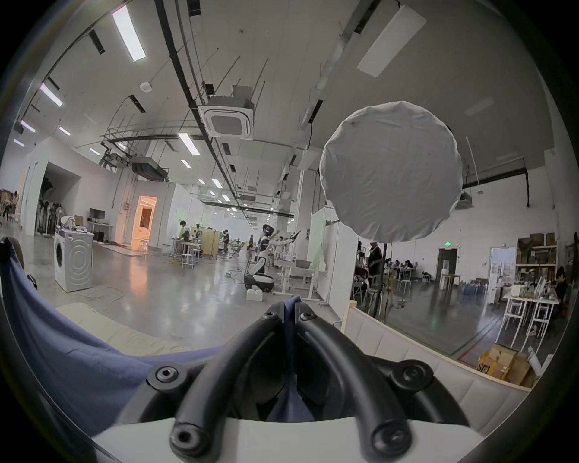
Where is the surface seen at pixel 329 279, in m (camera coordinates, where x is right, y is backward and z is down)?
(0.835, -3.418, 0.991)

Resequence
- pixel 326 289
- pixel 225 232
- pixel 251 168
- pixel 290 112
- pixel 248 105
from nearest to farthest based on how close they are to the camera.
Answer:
pixel 248 105 < pixel 326 289 < pixel 290 112 < pixel 225 232 < pixel 251 168

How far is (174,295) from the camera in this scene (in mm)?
2505

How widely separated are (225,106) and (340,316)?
406.2cm

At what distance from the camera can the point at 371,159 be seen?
759 millimetres

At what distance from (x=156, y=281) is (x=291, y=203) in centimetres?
585.4

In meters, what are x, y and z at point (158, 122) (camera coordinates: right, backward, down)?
(-4.814, -4.181, -4.021)

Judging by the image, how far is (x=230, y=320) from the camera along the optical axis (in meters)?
2.142

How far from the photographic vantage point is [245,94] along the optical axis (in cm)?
367.3

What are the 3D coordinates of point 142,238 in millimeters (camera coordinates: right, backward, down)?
(-5885, -5189, 286)

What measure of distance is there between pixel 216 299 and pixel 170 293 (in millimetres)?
914

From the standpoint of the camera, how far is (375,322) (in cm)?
70.2

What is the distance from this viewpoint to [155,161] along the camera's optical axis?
5.137 m

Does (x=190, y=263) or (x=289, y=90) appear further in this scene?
(x=190, y=263)

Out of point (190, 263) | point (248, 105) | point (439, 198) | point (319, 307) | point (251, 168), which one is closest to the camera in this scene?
point (439, 198)

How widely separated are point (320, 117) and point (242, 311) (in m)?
5.186

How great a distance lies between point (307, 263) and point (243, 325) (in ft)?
6.708

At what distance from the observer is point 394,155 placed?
0.692 meters

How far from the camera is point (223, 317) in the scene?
2.204 metres

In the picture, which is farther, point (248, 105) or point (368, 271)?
point (368, 271)

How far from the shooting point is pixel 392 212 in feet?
2.821

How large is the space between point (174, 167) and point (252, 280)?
6.093m
